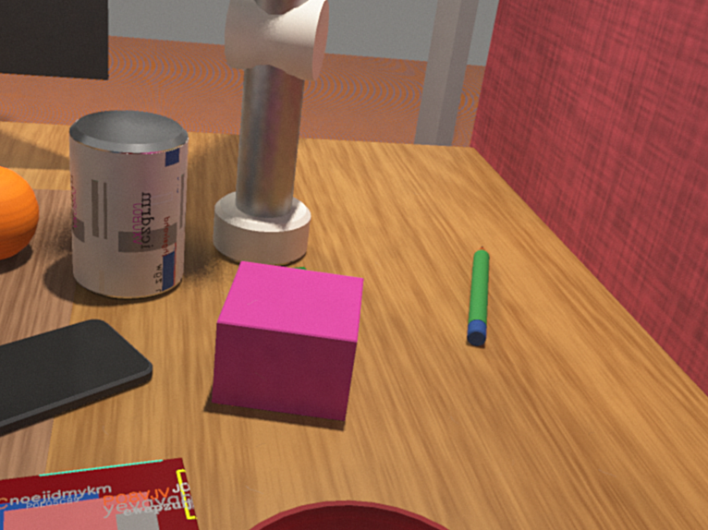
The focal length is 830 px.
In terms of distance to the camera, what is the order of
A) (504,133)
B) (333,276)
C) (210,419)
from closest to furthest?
(210,419)
(333,276)
(504,133)

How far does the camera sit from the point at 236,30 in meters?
0.552

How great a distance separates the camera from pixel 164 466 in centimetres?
37.6

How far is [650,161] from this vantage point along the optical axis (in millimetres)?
608

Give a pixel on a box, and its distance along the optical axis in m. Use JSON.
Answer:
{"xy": [287, 341], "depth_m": 0.447}

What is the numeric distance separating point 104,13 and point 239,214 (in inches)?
8.21

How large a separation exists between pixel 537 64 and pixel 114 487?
1.925ft

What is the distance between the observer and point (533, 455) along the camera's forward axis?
464mm

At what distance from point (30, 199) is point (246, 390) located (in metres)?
0.222

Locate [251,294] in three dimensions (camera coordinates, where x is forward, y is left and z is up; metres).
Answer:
(0.474, 0.058, -0.017)

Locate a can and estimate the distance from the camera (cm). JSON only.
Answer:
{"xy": [128, 203], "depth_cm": 51.9}

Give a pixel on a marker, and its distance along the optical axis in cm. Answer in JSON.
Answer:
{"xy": [479, 298], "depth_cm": 59.3}

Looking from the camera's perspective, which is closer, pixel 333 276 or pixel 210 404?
pixel 210 404

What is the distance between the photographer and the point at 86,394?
1.475 feet

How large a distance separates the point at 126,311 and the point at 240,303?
0.383ft

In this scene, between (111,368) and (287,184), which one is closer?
(111,368)

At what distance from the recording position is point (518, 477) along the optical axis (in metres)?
0.445

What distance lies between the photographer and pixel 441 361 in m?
0.538

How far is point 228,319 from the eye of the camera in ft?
1.465

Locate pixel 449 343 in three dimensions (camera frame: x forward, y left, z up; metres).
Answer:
(0.559, -0.064, -0.053)
